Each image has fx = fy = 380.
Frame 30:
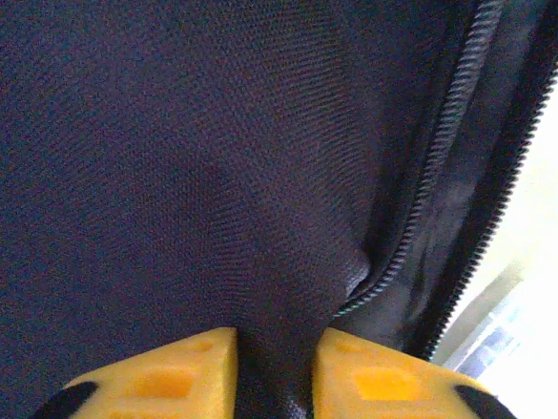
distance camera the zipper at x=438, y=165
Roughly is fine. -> about 116 mm
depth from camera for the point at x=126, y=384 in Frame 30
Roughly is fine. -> about 64 mm
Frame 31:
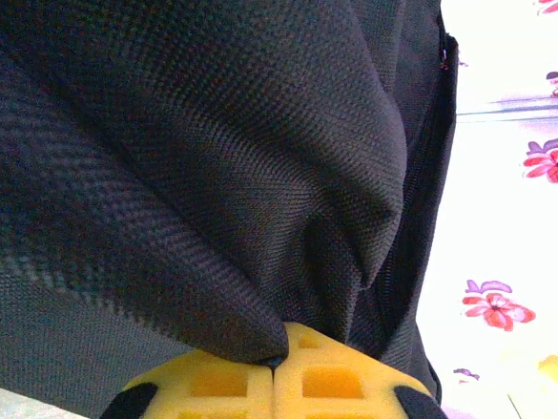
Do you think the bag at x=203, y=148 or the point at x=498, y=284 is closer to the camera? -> the bag at x=203, y=148
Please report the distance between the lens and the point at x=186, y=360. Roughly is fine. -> about 72 mm
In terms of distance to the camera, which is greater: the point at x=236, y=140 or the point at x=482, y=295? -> the point at x=482, y=295
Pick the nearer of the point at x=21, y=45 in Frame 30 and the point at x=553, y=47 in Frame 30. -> the point at x=21, y=45 in Frame 30
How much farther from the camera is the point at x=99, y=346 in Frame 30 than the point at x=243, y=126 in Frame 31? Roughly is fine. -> 59 mm
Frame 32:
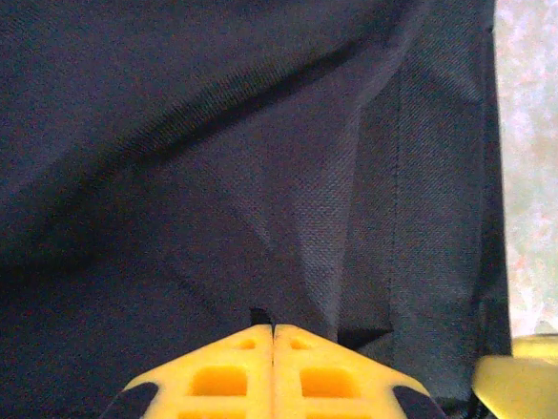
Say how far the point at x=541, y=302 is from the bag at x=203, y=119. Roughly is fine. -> about 286 mm
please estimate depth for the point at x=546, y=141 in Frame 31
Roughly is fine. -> about 684 mm
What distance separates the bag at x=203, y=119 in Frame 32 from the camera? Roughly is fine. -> about 144 mm
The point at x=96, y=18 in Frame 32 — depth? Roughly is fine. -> about 135 mm
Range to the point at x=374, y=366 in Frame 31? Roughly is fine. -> about 71 mm
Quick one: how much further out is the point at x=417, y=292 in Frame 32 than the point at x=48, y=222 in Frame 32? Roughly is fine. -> about 37 mm
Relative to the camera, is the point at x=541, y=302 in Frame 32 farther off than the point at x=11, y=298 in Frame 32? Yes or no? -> yes
